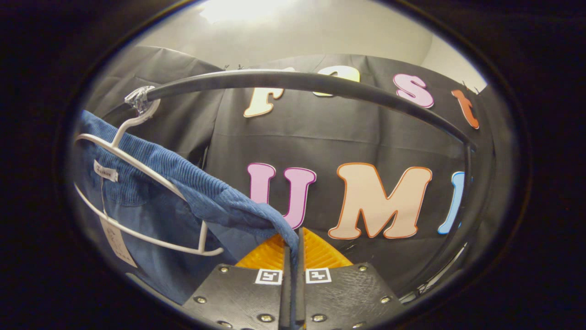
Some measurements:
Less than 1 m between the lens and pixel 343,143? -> yes
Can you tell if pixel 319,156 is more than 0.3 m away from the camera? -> yes
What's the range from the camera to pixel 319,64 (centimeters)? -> It's roughly 57.3 cm from the lens.
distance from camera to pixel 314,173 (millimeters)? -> Estimated at 488 mm.
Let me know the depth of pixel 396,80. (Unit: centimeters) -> About 42.2 cm from the camera.
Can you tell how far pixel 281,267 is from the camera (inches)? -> 2.9 in from the camera.
